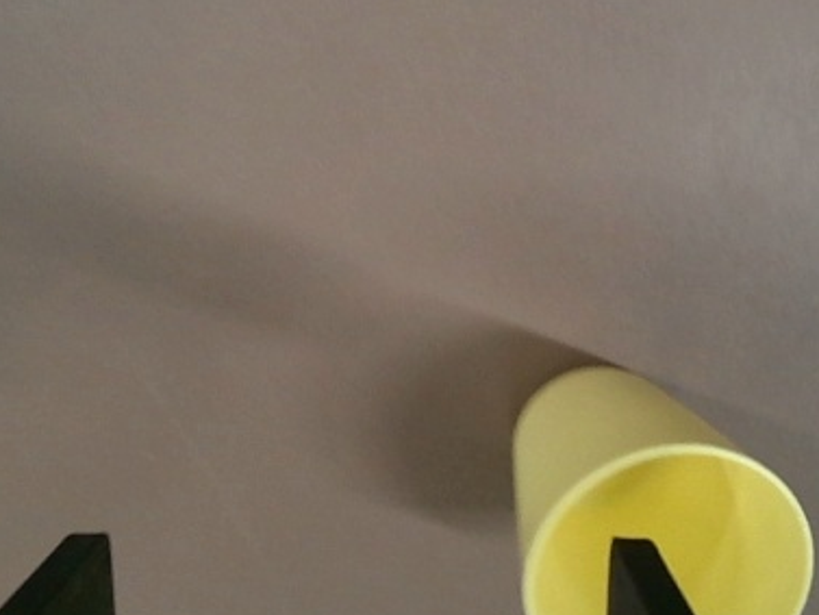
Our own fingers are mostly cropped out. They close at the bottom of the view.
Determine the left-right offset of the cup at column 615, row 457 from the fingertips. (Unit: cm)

right by 5.6

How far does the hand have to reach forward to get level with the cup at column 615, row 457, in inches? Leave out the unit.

1.1

